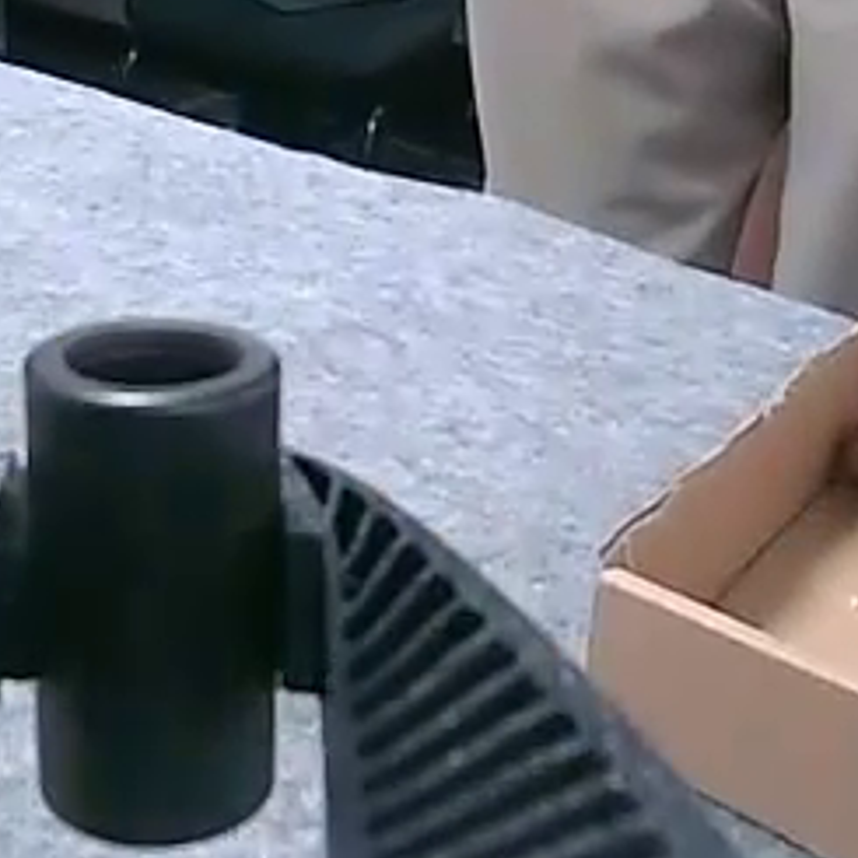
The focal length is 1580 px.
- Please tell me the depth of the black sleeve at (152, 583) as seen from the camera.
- 12.4 cm
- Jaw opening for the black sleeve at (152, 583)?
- 2.1 cm
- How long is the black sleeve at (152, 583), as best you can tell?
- 4.4 cm
